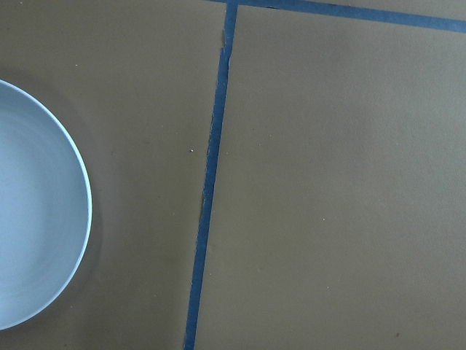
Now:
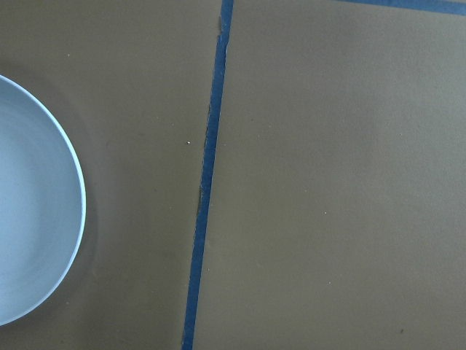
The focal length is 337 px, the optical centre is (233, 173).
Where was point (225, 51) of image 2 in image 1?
[228, 63]
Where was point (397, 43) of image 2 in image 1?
[392, 57]
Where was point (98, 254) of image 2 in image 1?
[102, 259]
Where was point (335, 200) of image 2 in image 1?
[333, 207]
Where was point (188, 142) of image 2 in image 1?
[191, 150]
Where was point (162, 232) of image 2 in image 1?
[165, 238]
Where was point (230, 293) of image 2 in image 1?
[231, 297]
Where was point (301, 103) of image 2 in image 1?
[301, 113]
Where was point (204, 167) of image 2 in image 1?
[207, 174]
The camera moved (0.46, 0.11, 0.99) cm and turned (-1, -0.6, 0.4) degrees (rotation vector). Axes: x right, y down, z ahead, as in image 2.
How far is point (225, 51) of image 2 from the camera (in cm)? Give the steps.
Same point in image 1: (228, 63)
Lens distortion: small
Without the rotation = (228, 63) rotated by (1, 0.6, -0.4) degrees = (231, 56)
Parallax in x = 231 - 225 = 6 px, too small to triangulate
Depth: about 29.0 cm
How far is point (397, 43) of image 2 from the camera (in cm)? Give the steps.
Same point in image 1: (392, 57)
Lens distortion: small
Without the rotation = (392, 57) rotated by (1, 0.6, -0.4) degrees = (397, 49)
Parallax in y = 49 - 43 = 6 px, too small to triangulate
Depth: about 28.5 cm
